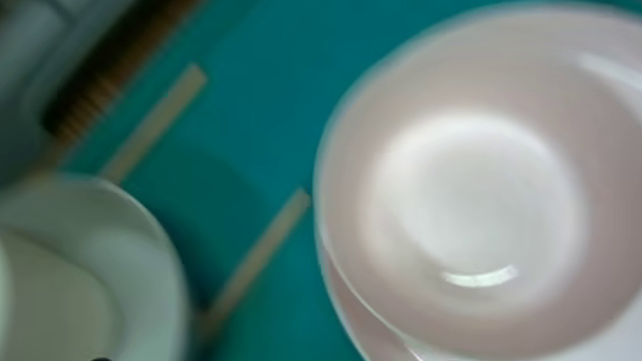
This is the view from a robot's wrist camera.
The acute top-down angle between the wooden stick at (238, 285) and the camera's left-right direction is 55 degrees.
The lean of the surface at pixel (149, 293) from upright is 80 degrees.
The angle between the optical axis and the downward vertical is 16 degrees.
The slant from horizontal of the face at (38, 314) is 89 degrees.
